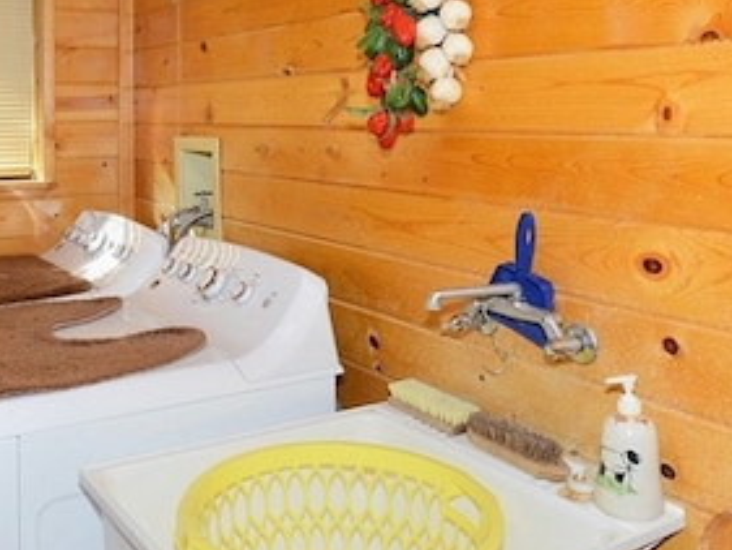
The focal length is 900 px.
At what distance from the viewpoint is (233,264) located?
1888 mm

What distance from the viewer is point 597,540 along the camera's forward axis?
4.06 feet

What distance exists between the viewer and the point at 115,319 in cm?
193

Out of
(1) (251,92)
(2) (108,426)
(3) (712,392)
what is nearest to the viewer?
(3) (712,392)

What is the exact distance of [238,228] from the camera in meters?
2.28

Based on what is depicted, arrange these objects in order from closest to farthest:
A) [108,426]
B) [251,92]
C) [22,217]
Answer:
1. [108,426]
2. [251,92]
3. [22,217]

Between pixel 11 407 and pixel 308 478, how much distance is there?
484 mm

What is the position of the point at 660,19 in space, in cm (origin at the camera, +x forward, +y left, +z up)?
(124, -40, 35)

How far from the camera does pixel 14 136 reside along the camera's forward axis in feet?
8.80

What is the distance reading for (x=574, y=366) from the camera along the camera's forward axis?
1.44 metres

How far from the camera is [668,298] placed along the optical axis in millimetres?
1284

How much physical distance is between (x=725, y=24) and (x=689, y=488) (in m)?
0.62

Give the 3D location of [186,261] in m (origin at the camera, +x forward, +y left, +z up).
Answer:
(2.02, 0.41, 0.03)

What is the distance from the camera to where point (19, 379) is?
4.72ft

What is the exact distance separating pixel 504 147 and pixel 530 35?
19 centimetres

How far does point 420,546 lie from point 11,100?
76.7 inches

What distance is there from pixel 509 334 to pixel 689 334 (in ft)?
1.13

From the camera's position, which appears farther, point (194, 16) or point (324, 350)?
point (194, 16)

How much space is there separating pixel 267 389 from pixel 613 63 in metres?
0.82

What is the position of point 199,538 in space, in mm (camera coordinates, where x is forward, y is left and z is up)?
(1122, 206, -318)

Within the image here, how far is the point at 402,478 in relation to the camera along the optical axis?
143cm

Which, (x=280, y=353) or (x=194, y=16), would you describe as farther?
(x=194, y=16)
